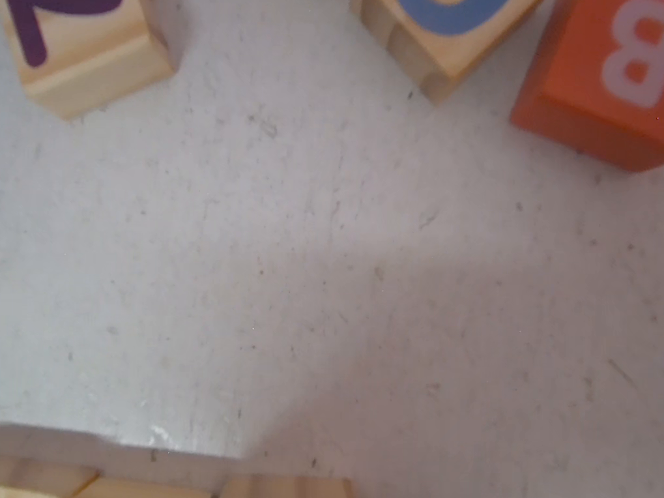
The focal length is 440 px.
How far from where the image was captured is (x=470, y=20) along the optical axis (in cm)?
9.4

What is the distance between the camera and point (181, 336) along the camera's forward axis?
104mm

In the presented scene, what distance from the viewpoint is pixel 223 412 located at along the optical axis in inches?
4.04

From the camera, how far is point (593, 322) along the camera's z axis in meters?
0.104

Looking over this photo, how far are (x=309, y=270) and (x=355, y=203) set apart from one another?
0.060 feet

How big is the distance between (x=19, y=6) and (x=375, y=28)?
0.256 feet

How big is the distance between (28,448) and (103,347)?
0.032 metres

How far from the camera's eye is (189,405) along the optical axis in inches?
4.04

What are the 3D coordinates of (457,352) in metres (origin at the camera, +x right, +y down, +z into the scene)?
(0.029, 0.023, 0.104)

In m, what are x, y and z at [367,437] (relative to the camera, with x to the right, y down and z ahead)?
(0.008, 0.042, 0.102)

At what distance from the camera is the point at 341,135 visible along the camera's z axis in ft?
0.349

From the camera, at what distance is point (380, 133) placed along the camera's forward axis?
0.106 m

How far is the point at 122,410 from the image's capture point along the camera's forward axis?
4.04 inches

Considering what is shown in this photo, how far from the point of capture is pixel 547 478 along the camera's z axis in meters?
0.102

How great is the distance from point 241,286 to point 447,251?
4.9 cm

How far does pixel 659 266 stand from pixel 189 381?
0.111 metres

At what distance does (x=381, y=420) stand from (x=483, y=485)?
2.8 cm

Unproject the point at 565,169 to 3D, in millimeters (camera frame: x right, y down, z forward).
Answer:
(53, -16, 106)
